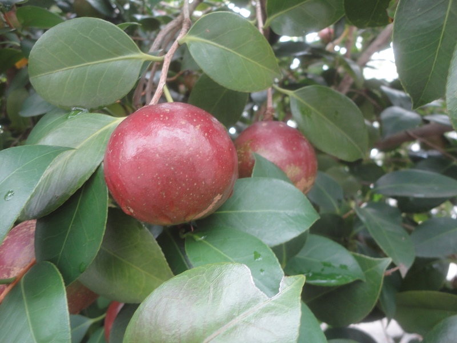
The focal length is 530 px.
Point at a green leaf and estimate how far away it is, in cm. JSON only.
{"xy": [84, 63], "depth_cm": 27.2}
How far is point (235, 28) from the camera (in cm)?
27.3
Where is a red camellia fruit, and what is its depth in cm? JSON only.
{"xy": [170, 164], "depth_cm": 23.0}
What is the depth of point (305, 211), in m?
0.27
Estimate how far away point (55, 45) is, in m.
0.27
